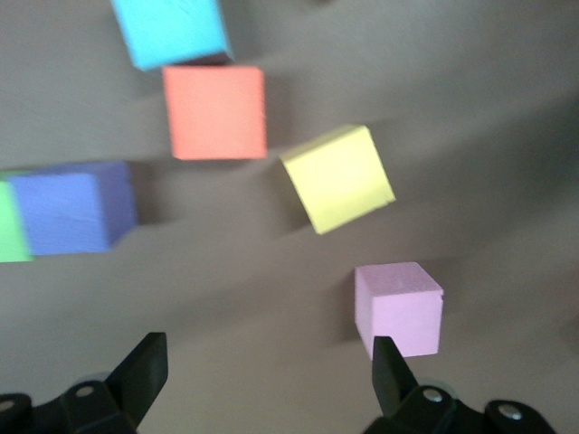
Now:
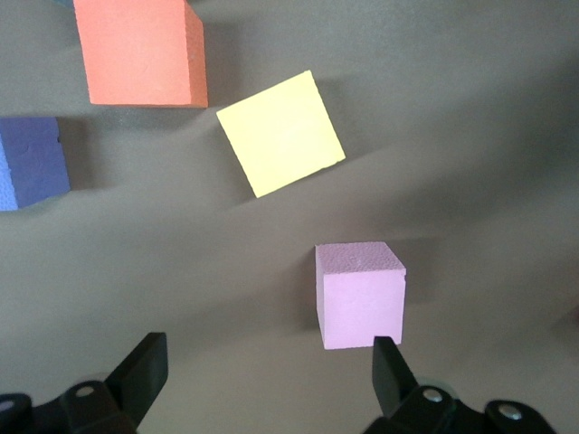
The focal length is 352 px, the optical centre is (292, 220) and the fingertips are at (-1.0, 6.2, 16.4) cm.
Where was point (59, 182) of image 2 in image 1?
[129, 219]
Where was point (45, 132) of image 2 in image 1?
[118, 175]
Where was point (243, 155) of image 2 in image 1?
[308, 199]
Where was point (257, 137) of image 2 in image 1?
[320, 184]
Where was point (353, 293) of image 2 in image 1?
[398, 312]
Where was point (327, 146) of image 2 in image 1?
[380, 189]
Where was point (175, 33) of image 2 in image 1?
[252, 99]
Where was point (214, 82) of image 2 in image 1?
[271, 128]
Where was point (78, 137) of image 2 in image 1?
[144, 178]
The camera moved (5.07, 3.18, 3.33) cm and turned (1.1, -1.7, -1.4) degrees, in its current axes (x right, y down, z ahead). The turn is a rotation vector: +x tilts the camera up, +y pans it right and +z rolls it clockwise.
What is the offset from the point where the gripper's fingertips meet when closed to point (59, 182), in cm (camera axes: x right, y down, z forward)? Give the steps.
Same point in image 1: (129, 219)
Lens distortion: small
Corrected for the turn = (129, 219) rotated by (-1.1, 1.7, 1.4) degrees = (142, 222)
Parallax in x = 142 - 59 = 83 px
Pixels from centre = 142 - 292 = -150 px
Depth = (focal length · move right - pixels from centre · move ahead) / parallax = (352 · 5.07 - (-150) · 3.33) / 83 = (1784.64 - (-499.5)) / 83 = 2284.14 / 83 = 27.5 cm
Right of the camera ≈ -18.4 cm
Down from the camera ≈ -3.1 cm
From the fingertips = (right, down, depth) - fingertips = (-18.4, -3.1, 27.5) - (-1.0, 6.2, 16.4) = (-17.4, -9.3, 11.1) cm
Between the fingers? no
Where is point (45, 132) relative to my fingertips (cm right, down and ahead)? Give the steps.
Same point in image 1: (118, 175)
Lens distortion: small
Corrected for the turn = (118, 175) rotated by (-1.1, 1.7, 1.4) degrees = (132, 178)
Parallax in x = 132 - 45 = 87 px
Pixels from centre = 132 - 292 = -160 px
Depth = (focal length · move right - pixels from centre · move ahead) / parallax = (352 · 5.07 - (-160) · 3.33) / 87 = (1784.64 - (-532.8)) / 87 = 2317.44 / 87 = 26.6 cm
Right of the camera ≈ -18.9 cm
Down from the camera ≈ -6.8 cm
From the fingertips = (right, down, depth) - fingertips = (-18.9, -6.8, 26.6) - (-1.0, 6.2, 16.4) = (-17.9, -13.0, 10.2) cm
Between the fingers? no
